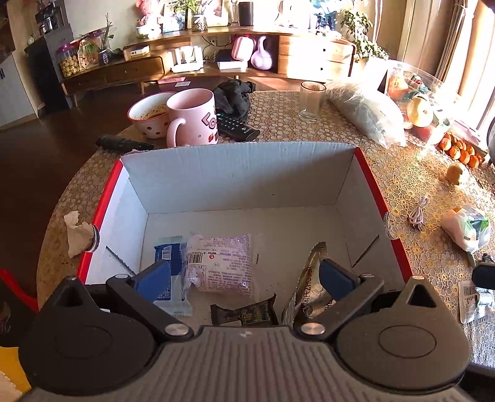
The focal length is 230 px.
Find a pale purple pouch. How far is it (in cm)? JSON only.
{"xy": [223, 263], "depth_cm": 22.8}
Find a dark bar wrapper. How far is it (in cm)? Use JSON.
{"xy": [244, 312], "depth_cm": 21.0}
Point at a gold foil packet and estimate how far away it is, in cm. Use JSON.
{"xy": [309, 287], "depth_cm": 20.3}
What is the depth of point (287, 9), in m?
1.268
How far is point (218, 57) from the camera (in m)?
1.492
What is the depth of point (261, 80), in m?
1.557
